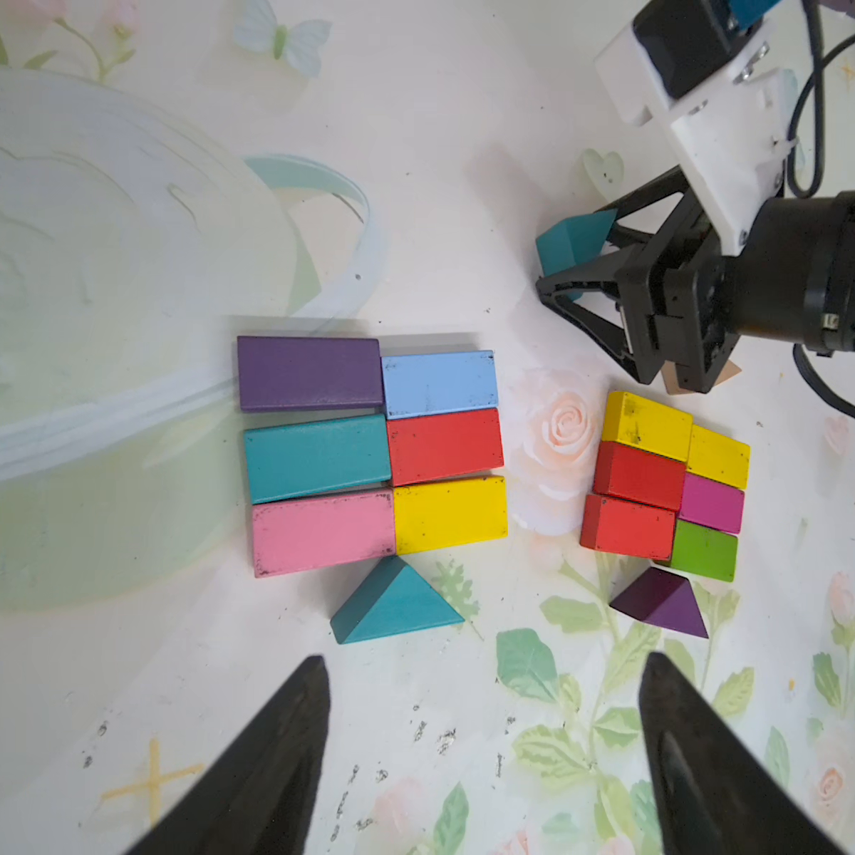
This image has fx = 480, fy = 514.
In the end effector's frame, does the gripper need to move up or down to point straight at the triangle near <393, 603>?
down
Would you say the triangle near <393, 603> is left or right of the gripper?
left
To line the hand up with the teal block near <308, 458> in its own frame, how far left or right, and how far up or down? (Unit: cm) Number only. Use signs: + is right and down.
(-7.9, 2.2)
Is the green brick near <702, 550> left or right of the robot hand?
right
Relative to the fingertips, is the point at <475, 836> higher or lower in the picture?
Lower
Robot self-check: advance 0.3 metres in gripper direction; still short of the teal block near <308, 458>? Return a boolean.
False
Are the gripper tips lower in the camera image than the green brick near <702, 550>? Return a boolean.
True
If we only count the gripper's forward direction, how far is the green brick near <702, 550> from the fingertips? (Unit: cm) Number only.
18.0
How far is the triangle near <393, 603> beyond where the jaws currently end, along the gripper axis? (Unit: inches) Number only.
3.5
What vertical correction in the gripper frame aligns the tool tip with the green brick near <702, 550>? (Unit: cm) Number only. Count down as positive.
12.9
